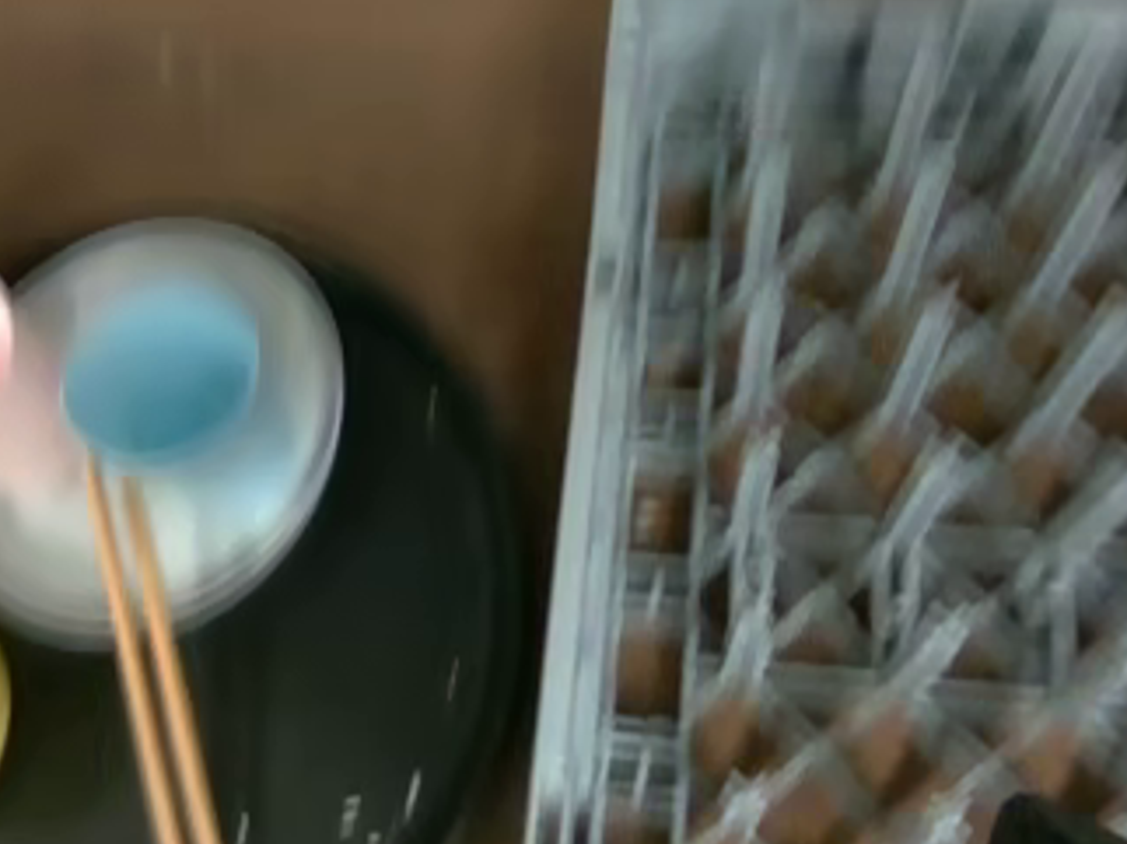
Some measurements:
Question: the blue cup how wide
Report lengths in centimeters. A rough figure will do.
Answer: 7 cm

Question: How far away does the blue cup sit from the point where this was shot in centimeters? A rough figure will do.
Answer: 45 cm

